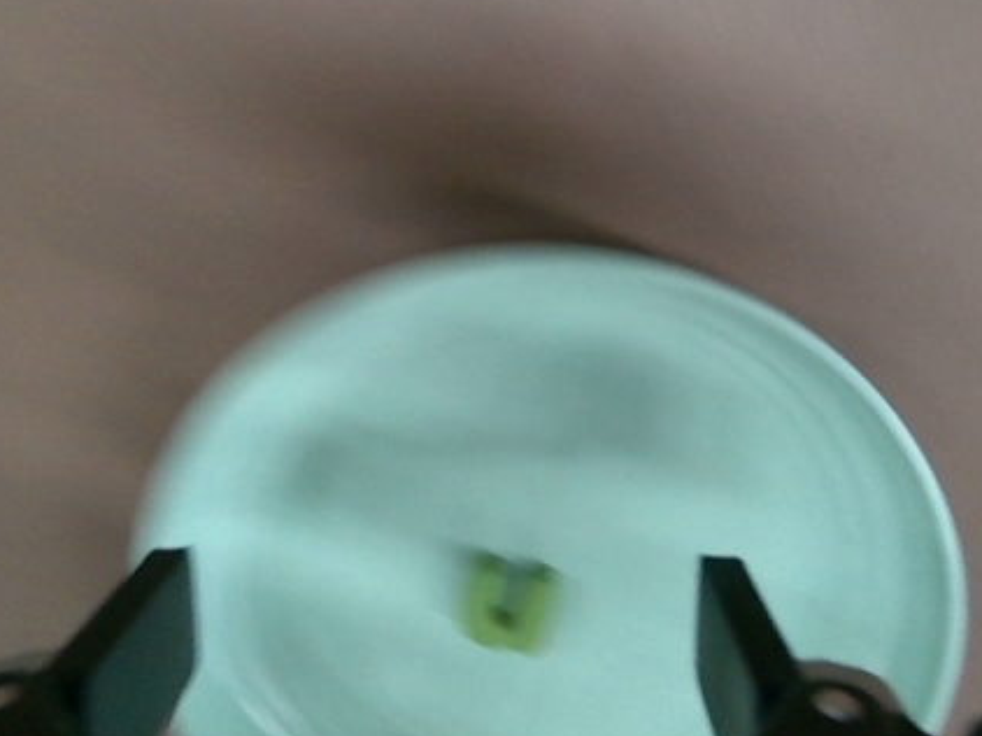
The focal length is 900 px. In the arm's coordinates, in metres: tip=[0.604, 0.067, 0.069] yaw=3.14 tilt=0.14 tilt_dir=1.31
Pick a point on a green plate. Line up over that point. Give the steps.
Green plate: pixel (494, 443)
Spot straight below the gripper: (476, 424)
Gap right in the picture ~ 0.004 m
Gap up in the picture ~ -0.006 m
Picture right, in the arm's axes = (cos(yaw), sin(yaw)) = (cos(3.14), sin(3.14)) = (-1.000, 0.002)
Picture up, in the arm's axes = (-sin(yaw), cos(yaw)) = (-0.002, -1.000)
Move = gap right * picture right + gap up * picture up = 0.004 * (-1.000, 0.002) + (-0.006) * (-0.002, -1.000) = (-0.004, 0.006) m
New position = tip + move = (0.604, 0.067) + (-0.004, 0.006) = (0.600, 0.073) m
Distance to move = sqrt((-0.004)**2 + 0.006**2) = 0.007 m
Lined up before the move (within 0.02 m)? 0.007 < 0.02, so yes
